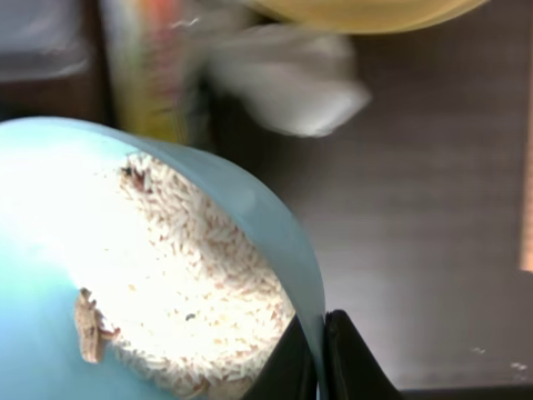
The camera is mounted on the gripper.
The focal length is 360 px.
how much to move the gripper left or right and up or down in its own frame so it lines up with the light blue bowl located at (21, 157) Left 8.2 centimeters and up 3.9 centimeters
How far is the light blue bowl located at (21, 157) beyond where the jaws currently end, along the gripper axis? 2.4 centimeters
